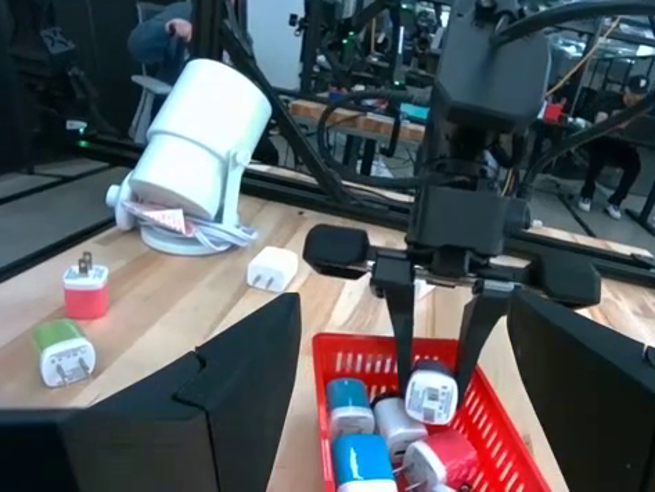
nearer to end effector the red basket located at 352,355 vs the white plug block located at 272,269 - the red basket
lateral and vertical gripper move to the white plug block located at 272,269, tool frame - left: 0.111 m, down: 0.129 m
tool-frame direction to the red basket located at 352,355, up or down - down
